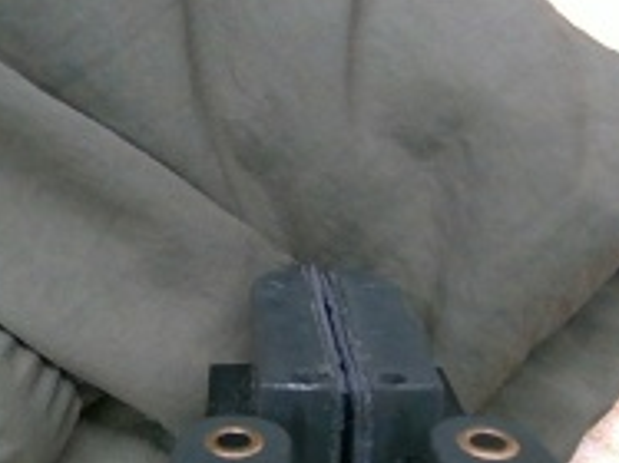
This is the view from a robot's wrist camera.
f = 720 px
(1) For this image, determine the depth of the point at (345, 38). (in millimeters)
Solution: 134
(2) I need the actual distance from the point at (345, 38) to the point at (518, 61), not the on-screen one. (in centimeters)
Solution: 3.1
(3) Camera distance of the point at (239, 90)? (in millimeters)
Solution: 133
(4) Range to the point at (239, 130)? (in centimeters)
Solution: 13.3
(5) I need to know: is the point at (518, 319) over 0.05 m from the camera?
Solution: yes
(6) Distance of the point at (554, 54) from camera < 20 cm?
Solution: yes
